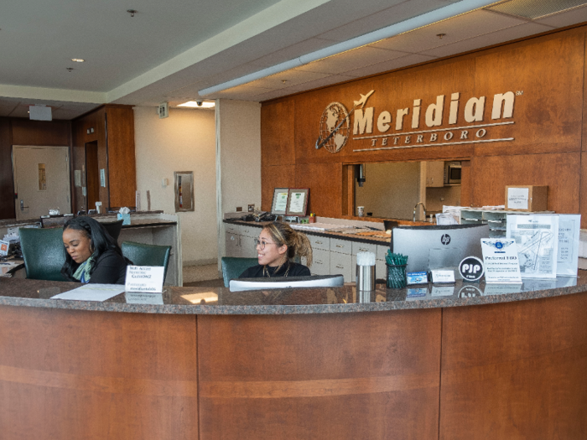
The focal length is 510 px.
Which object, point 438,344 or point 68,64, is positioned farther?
point 68,64

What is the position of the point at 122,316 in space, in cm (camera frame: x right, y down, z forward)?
(-74, 42, 223)

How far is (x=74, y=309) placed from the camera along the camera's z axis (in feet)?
7.48

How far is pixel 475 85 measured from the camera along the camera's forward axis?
16.4 ft

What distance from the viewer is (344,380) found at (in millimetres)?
2215

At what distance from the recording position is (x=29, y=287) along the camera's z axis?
250cm

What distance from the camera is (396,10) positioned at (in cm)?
392

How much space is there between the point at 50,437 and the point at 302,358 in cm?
127

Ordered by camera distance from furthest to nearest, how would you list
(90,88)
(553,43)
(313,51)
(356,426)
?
(90,88) > (313,51) > (553,43) > (356,426)

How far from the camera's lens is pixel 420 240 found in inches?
104

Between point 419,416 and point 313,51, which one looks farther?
point 313,51

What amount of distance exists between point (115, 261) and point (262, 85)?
4165 millimetres

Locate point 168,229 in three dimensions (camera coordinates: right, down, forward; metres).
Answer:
(-1.75, 0.13, 7.20)

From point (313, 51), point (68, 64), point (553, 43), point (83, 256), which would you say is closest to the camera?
point (83, 256)

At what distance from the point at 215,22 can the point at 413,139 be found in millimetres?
2434

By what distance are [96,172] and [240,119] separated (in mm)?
3921

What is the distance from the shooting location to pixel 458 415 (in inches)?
91.9

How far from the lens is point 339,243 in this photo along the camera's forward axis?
19.4ft

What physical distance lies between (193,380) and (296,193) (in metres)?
5.50

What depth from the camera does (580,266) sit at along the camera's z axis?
3.71 meters

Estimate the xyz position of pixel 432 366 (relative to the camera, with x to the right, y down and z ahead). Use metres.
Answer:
(0.62, 0.65, 2.28)

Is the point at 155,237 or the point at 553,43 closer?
the point at 553,43

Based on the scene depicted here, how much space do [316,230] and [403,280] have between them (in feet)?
12.9
